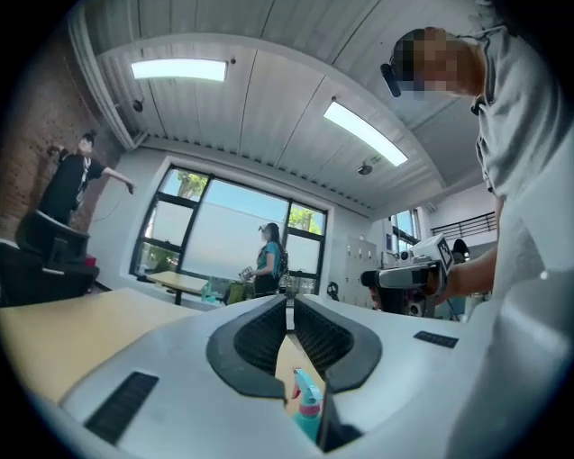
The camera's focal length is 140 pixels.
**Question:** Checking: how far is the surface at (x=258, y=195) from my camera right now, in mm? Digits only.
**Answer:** 2738

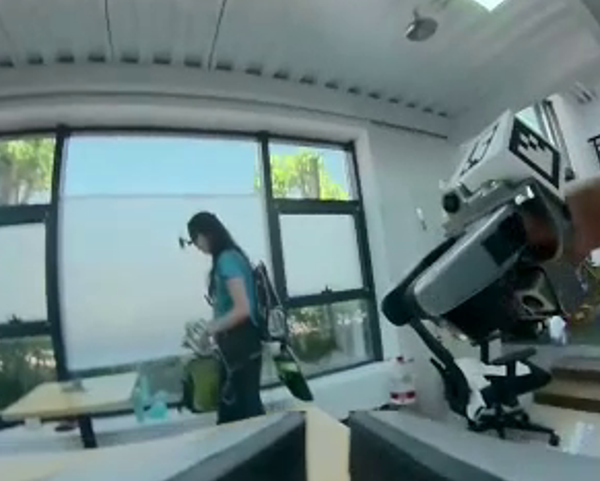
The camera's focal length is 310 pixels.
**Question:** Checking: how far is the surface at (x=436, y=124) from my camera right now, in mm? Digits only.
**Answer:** 3247

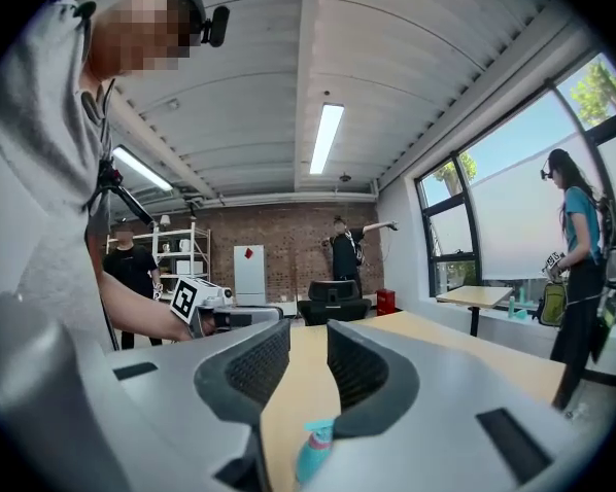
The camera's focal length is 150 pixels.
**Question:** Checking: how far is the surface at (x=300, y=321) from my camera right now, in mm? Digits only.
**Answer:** 2858

